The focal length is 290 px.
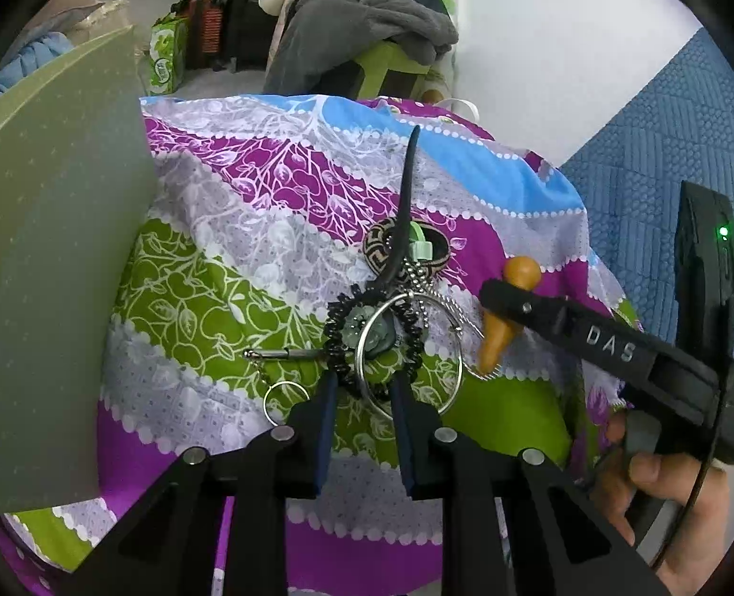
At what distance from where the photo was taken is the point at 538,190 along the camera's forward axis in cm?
23.3

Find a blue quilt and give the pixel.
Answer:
[652, 148]

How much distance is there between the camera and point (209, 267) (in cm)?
12.1

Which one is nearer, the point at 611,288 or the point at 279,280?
the point at 279,280

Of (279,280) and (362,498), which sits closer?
(362,498)

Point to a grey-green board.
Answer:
(58, 275)

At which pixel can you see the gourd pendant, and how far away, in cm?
(501, 333), 15.5 cm

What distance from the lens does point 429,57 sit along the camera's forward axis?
0.436 metres

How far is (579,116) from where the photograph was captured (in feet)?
1.019

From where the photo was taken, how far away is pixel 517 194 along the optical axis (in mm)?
244

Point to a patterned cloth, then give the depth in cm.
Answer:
[214, 295], 12.5 cm

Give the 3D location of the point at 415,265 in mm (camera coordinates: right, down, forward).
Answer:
(25, -17, 152)

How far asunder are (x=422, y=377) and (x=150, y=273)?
14.7cm

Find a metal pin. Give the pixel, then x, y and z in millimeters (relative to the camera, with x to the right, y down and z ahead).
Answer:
(281, 354), at (-36, 24, 118)

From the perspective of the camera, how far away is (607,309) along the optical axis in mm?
232

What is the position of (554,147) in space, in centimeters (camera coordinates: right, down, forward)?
(32.6, -26.4, 38.1)

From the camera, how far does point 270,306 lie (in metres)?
0.127

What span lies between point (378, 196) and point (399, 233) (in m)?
0.052

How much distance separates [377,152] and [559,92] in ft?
1.441

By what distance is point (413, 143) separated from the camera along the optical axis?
18.9 cm

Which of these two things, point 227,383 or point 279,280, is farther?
point 279,280

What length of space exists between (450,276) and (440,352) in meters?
0.053

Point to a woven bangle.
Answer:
(380, 238)
